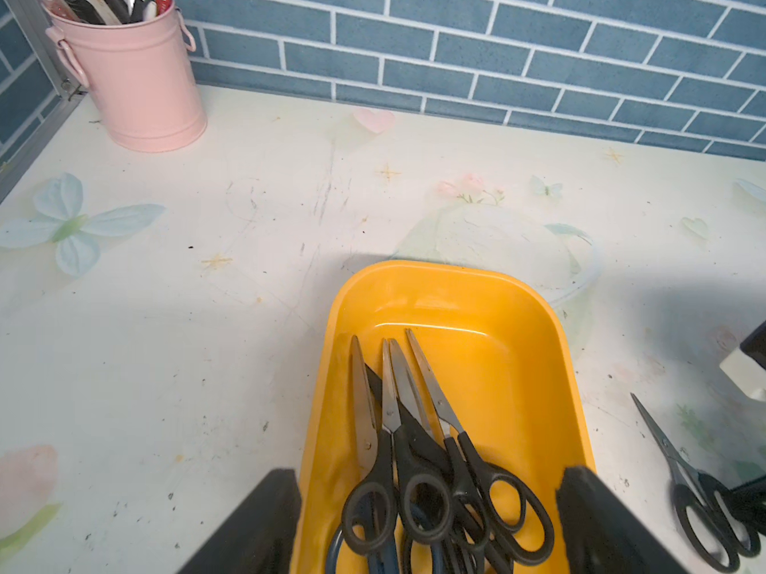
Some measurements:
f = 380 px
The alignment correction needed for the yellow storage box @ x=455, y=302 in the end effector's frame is 2.3 centimetres to the right and 8.8 centimetres down.
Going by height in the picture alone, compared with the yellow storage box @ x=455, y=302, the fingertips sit lower.
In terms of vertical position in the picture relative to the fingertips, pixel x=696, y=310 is further up.
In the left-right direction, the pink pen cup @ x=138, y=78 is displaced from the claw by 26.0 centimetres to the left.
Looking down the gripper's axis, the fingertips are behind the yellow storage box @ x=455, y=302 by 20.3 centimetres.
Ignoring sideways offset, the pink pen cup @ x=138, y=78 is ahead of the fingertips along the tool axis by 31.6 centimetres.
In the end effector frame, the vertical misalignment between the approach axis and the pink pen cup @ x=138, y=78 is 6.4 centimetres up.
